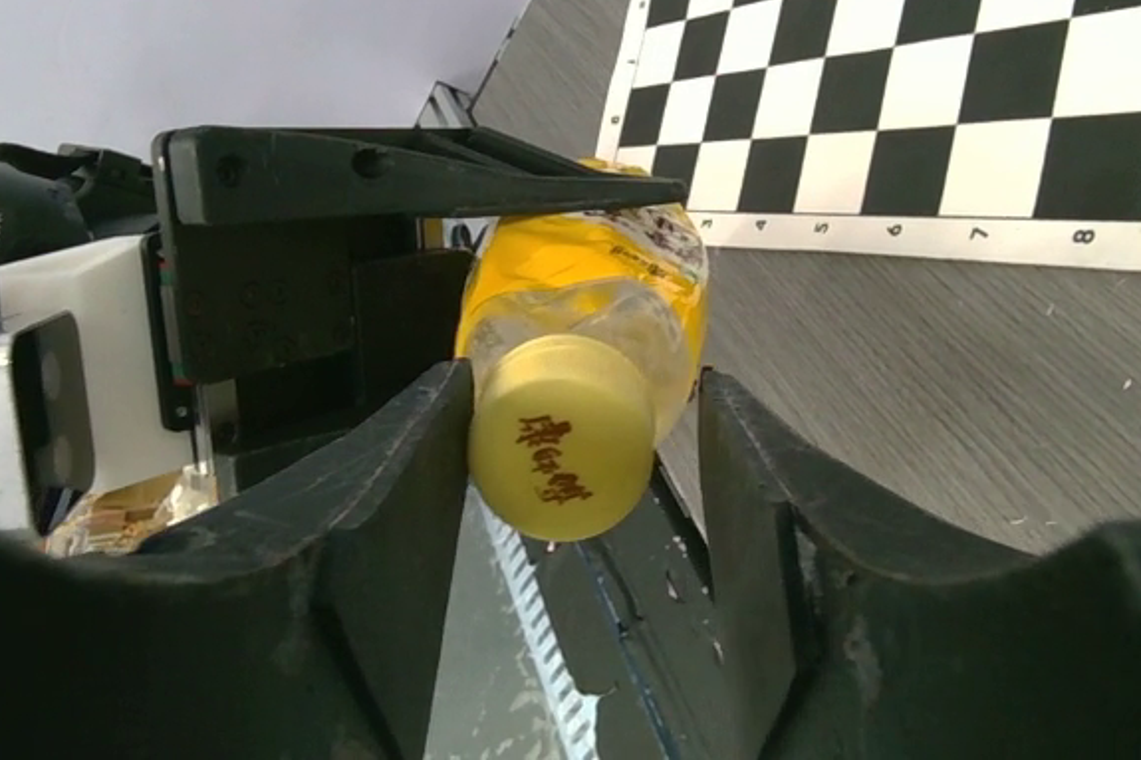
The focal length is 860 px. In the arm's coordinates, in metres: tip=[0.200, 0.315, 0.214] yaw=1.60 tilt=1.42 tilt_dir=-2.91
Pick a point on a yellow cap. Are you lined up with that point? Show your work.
Yellow cap: pixel (566, 417)
Where the gripper would land if it went straight down: (580, 383)
Error right in the picture ≈ 0.011 m
Error up in the picture ≈ -0.010 m
Picture right, in the arm's axes = (cos(yaw), sin(yaw)) = (cos(1.60), sin(1.60)) = (-0.029, 1.000)
Picture up, in the arm's axes = (-sin(yaw), cos(yaw)) = (-1.000, -0.029)
Move = error right · picture right + error up · picture up = 0.011 · (-0.029, 1.000) + (-0.010) · (-1.000, -0.029) = (0.010, 0.011) m
New position = tip + move = (0.200, 0.315) + (0.010, 0.011) = (0.210, 0.326) m
Length of the move = √(0.010² + 0.011²) = 0.015 m
Lined up (within 0.02 m)? 0.015 < 0.02, so yes
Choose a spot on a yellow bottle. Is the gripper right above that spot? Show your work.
Yellow bottle: pixel (608, 312)
Where the gripper would land if it went straight down: (580, 383)
Error right in the picture ≈ -0.003 m
Error up in the picture ≈ 0.017 m
Picture right, in the arm's axes = (cos(yaw), sin(yaw)) = (cos(1.60), sin(1.60)) = (-0.029, 1.000)
Picture up, in the arm's axes = (-sin(yaw), cos(yaw)) = (-1.000, -0.029)
Move = error right · picture right + error up · picture up = -0.003 · (-0.029, 1.000) + 0.017 · (-1.000, -0.029) = (-0.017, -0.003) m
New position = tip + move = (0.200, 0.315) + (-0.017, -0.003) = (0.183, 0.312) m
Length of the move = √((-0.017)² + (-0.003)²) = 0.017 m
Lined up (within 0.02 m)? 0.017 < 0.02, so yes
